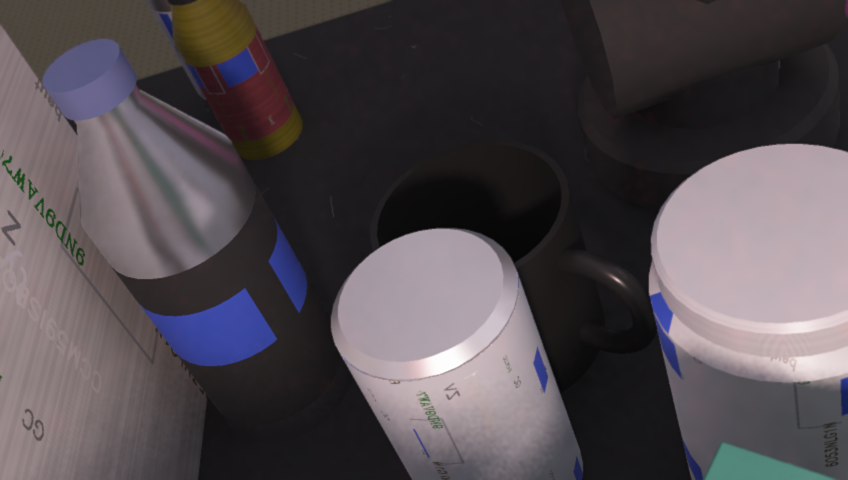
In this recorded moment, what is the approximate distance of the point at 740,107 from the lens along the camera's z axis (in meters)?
0.49

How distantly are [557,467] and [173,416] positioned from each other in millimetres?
182

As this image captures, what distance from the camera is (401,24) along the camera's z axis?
0.70 metres

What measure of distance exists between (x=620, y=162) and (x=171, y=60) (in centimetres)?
195.7

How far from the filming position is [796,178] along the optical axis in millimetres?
322

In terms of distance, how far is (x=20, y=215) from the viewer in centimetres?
39.3

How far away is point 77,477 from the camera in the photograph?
38.6 centimetres

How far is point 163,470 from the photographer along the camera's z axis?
454 mm

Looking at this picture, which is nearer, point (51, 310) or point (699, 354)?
point (699, 354)

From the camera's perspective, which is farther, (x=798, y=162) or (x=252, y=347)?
(x=252, y=347)

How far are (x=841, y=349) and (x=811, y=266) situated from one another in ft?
0.08

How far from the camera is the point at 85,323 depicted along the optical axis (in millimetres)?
420

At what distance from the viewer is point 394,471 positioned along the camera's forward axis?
1.500ft

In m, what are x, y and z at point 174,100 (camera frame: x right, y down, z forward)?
(-0.169, -0.095, 0.717)

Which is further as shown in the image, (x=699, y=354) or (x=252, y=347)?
(x=252, y=347)

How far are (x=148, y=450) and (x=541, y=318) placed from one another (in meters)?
0.17

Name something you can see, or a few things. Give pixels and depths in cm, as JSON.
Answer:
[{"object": "bottle", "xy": [198, 249], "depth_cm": 40.3}]

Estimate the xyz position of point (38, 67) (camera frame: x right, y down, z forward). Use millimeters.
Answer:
(-902, -404, 2476)
